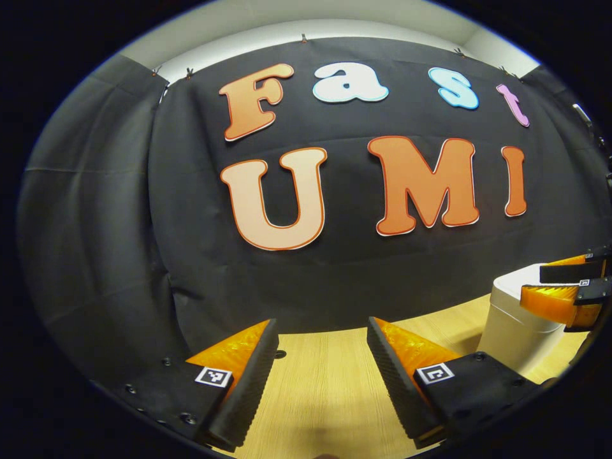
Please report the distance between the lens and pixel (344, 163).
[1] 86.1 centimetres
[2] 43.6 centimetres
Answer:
[2] 43.6 centimetres
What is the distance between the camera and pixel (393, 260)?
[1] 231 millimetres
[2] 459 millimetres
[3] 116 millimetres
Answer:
[2] 459 millimetres
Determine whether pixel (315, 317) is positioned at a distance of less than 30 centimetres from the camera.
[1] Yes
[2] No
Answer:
[2] No
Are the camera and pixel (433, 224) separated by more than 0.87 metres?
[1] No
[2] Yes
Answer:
[1] No
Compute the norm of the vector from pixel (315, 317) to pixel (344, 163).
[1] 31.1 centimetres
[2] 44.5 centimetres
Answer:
[2] 44.5 centimetres
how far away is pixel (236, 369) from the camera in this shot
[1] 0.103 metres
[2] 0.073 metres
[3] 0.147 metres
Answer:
[2] 0.073 metres
